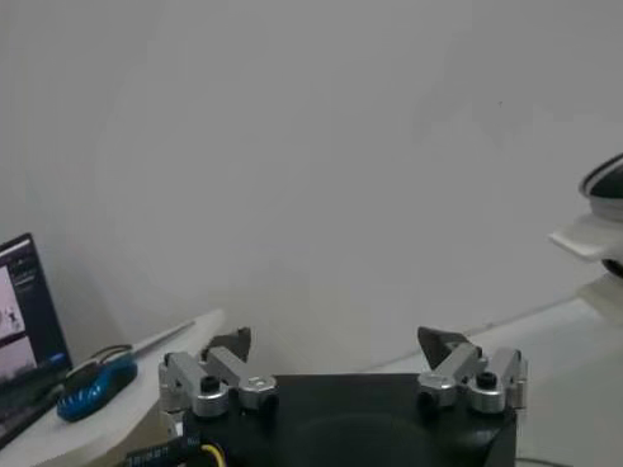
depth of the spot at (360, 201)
About 0.673 m
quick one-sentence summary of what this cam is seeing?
A black gripper with two metal-linked fingers faces a plain pale wall, with part of a lit screen and a blue and black object on a white surface at left, and a partly cut-off white and dark object at right.
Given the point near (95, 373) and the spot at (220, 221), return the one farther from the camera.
The spot at (220, 221)
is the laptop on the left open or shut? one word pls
Open
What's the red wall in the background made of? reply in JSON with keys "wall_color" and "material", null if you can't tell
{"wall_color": "white/grey, not red", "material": null}
